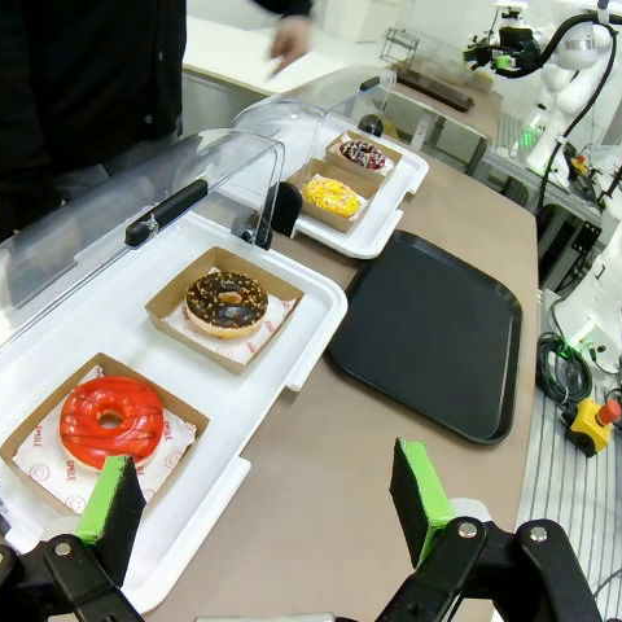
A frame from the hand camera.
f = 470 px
Operator: In a horizontally flipped copy of this photo, which side would the yellow donut @ (x=327, y=193) be on compared with the chocolate donut @ (x=227, y=303), left or right?
Robot: left
Operator: Trimming the image upward from its lower edge, which of the chocolate donut @ (x=227, y=303) or the yellow donut @ (x=327, y=193) is the first to be trimmed off?
Robot: the chocolate donut
Operator: When painting this scene from back to front, would the yellow donut @ (x=327, y=193) be painted after the red donut @ (x=128, y=404)?
Robot: no
Operator: For the chocolate donut @ (x=227, y=303) to have a smaller x coordinate than the yellow donut @ (x=327, y=193), which way must the x-axis increase across the image: left or right?
Robot: right
